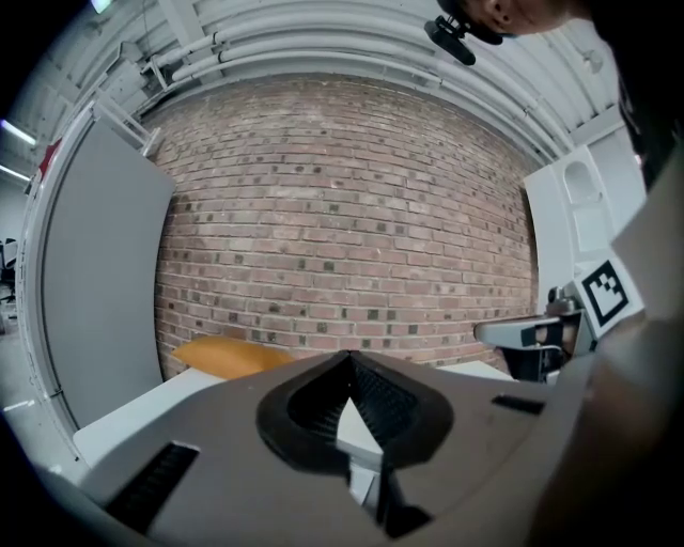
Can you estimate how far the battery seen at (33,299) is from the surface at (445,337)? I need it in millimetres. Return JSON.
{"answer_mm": null}
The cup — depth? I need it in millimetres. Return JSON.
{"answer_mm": null}
